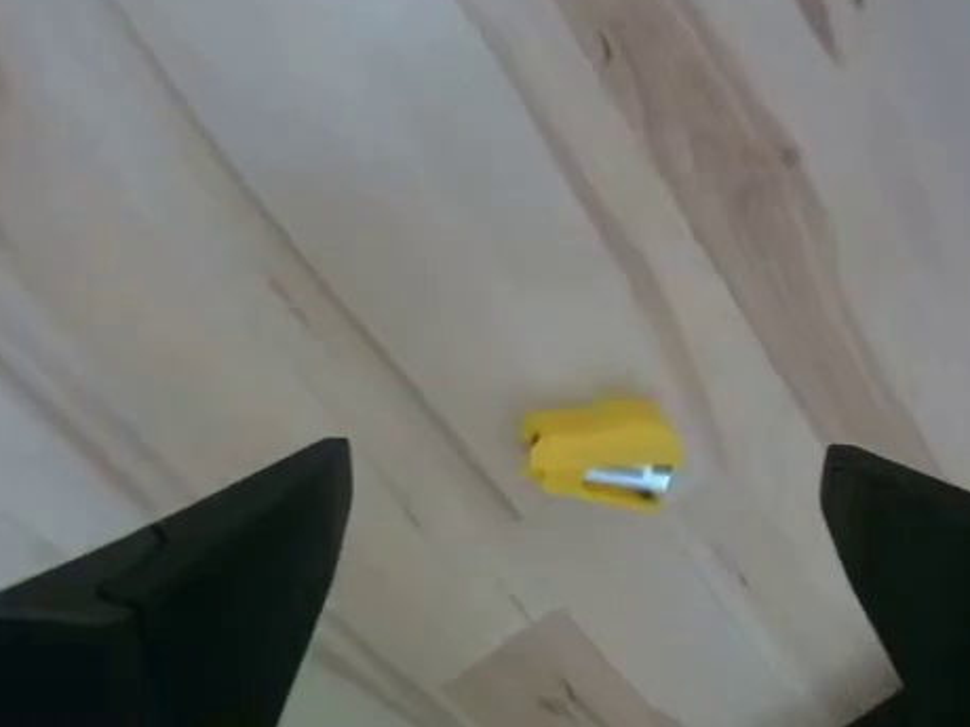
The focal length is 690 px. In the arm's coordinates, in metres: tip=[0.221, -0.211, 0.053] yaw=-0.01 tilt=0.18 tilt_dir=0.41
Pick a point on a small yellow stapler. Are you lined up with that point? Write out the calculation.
Small yellow stapler: pixel (606, 452)
Spot straight below the gripper: (529, 361)
Offset right in the picture ≈ 0.017 m
Offset up in the picture ≈ -0.020 m
Picture right, in the arm's axes = (cos(yaw), sin(yaw)) = (cos(-0.01), sin(-0.01)) = (1.000, -0.010)
Picture up, in the arm's axes = (-sin(yaw), cos(yaw)) = (0.010, 1.000)
Move = offset right × picture right + offset up × picture up = 0.017 × (1.000, -0.010) + (-0.020) × (0.010, 1.000) = (0.017, -0.020) m
New position = tip + move = (0.221, -0.211) + (0.017, -0.020) = (0.238, -0.231) m
Length of the move = √(0.017² + (-0.020)²) = 0.026 m
Lined up (within 0.02 m)? 0.026 ≥ 0.02, so no
